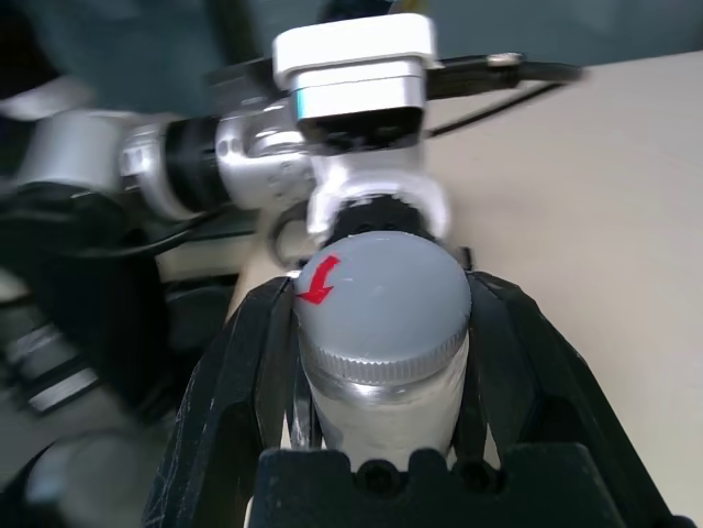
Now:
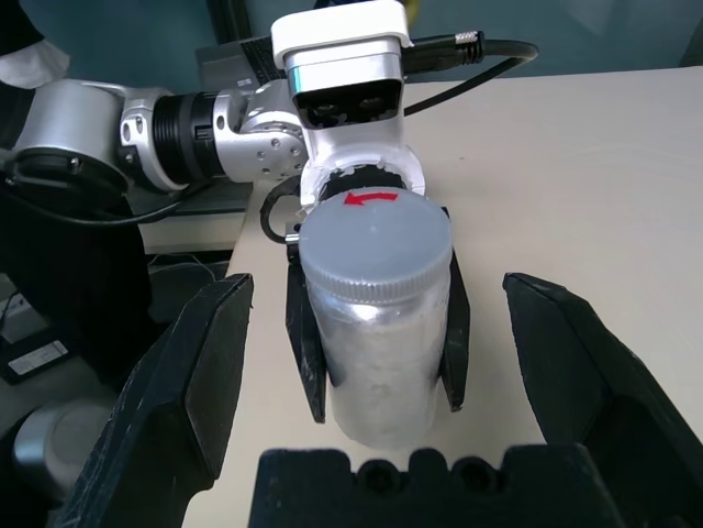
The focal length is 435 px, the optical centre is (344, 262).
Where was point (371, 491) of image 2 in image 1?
on the gripper
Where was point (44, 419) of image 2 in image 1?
[60, 455]
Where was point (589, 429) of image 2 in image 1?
on the gripper
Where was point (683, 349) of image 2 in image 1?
out of view
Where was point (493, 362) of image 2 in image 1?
hidden
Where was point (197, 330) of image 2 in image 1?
on the gripper
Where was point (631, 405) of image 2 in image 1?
on the gripper
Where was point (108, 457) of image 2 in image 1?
on the gripper
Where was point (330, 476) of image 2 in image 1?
on the gripper
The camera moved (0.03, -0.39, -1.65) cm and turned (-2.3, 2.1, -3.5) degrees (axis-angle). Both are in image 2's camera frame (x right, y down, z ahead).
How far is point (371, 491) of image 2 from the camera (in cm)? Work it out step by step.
Same point in image 1: it moves with the camera, so can't triangulate
Depth by eye ≈ 5.8 cm
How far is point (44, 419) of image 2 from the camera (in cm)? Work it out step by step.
Same point in image 1: (60, 455)
Lens distortion: small
With the camera's turn undone = (60, 455) rotated by (2.3, -2.1, 3.5) degrees = (31, 421)
Parallax in x = 31 - 44 = -13 px
Pixels from centre = 31 - 344 = -313 px
Depth = (focal length · move right - pixels from centre · move ahead) / parallax = (435 · 0.03 - (-313) · (-1.65)) / (-13) = (13.05 - 516.45) / (-13) = -503.4 / (-13) = 38.7 cm
